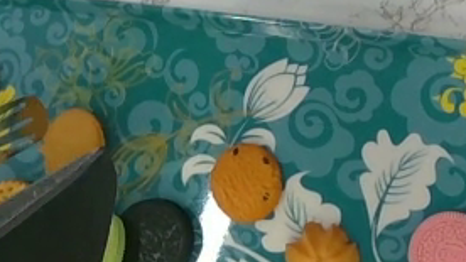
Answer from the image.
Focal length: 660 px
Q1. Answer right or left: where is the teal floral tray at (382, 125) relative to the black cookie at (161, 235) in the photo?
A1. Right.

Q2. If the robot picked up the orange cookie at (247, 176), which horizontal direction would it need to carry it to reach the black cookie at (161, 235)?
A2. Left.

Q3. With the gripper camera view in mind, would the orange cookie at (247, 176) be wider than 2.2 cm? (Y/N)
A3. Y.

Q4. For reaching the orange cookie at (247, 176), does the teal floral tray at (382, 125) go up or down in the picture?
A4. Down.

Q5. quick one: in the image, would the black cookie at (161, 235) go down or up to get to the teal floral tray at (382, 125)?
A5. Up.

